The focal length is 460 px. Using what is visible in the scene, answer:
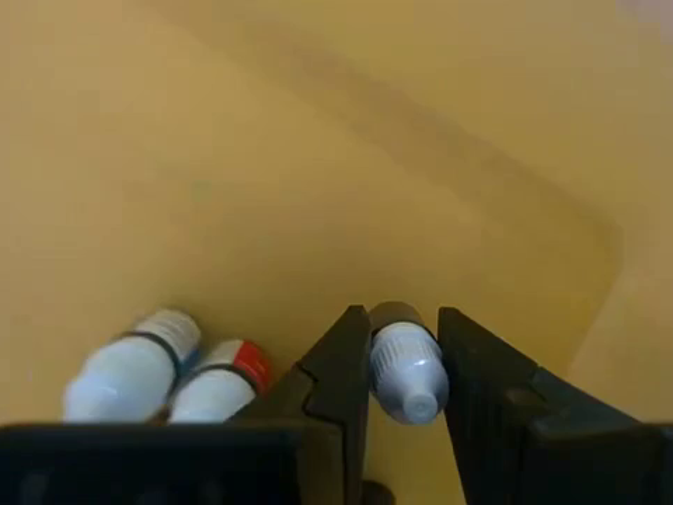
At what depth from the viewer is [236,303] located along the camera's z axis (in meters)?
0.132

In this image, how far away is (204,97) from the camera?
0.416 ft

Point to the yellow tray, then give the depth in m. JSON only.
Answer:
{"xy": [340, 155], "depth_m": 0.128}

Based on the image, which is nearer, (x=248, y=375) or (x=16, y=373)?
(x=248, y=375)

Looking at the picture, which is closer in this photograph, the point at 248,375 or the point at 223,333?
the point at 248,375

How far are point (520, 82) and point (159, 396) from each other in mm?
123

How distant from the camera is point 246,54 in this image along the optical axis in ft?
0.413

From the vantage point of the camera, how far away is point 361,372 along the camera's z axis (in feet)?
0.231

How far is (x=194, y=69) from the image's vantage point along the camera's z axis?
0.126 meters

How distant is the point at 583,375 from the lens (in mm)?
134

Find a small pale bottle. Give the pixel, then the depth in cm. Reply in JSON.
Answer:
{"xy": [408, 368], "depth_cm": 8.3}

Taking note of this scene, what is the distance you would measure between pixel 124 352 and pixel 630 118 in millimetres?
146

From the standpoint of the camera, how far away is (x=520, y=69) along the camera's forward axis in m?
0.126

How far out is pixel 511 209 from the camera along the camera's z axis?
12.9cm

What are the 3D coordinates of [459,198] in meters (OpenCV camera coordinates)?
(0.036, -0.016, 0.129)

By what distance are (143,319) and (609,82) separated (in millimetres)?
148

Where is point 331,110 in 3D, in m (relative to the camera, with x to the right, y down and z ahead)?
(-0.001, -0.040, 0.127)

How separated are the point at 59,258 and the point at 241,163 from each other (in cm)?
5.7
